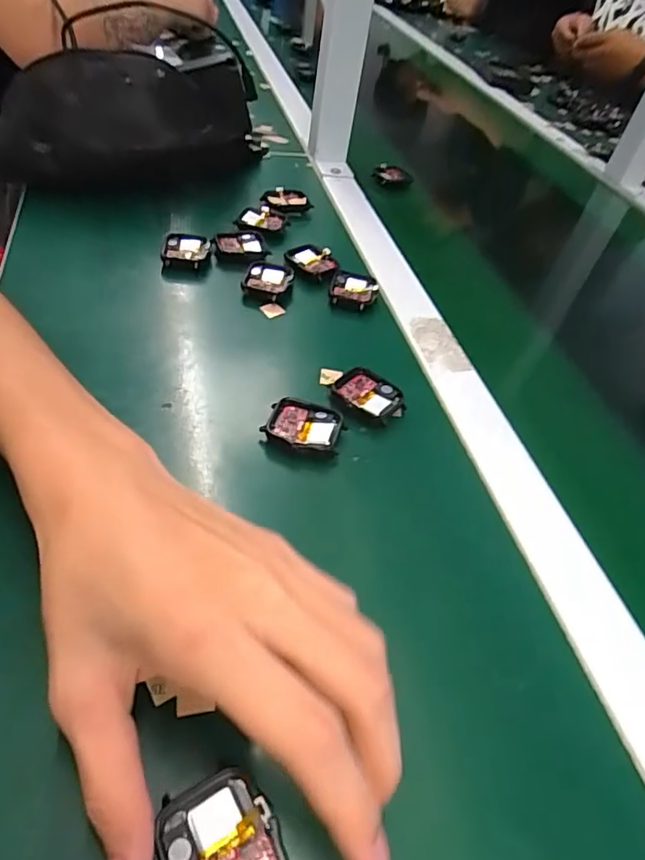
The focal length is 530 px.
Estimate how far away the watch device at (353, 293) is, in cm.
44.0
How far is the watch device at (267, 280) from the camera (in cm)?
43.7
